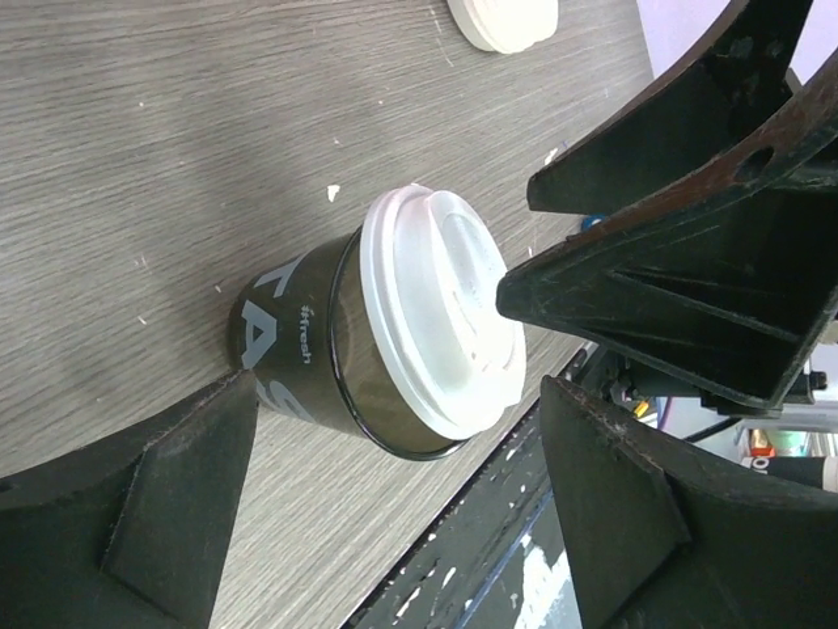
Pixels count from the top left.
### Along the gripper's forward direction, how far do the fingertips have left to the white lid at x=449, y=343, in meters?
Estimated 0.018 meters.

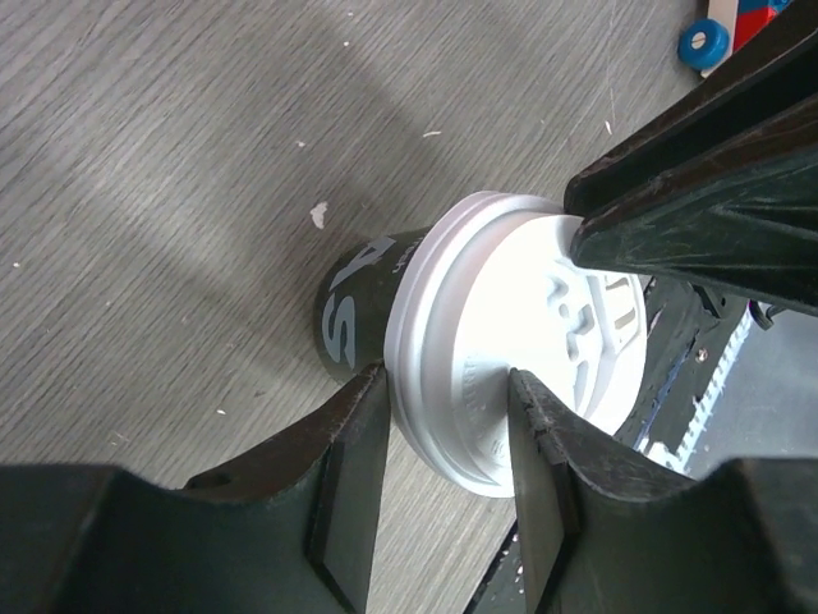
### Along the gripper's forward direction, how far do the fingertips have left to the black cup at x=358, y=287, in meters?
Estimated 0.043 meters.

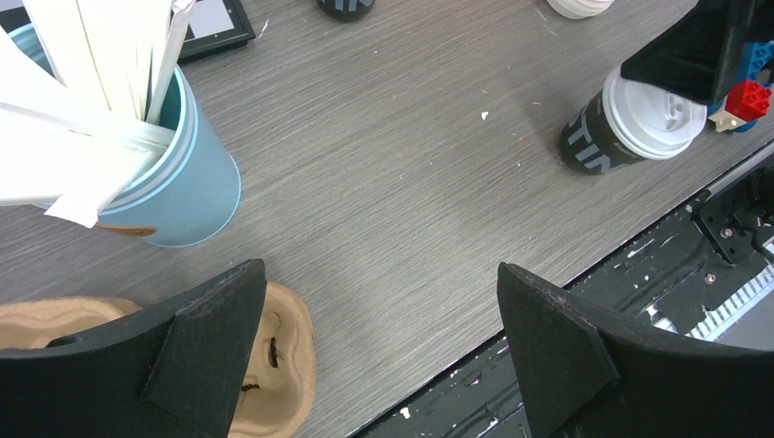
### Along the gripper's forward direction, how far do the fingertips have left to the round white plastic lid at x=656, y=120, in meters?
Estimated 0.186 meters.

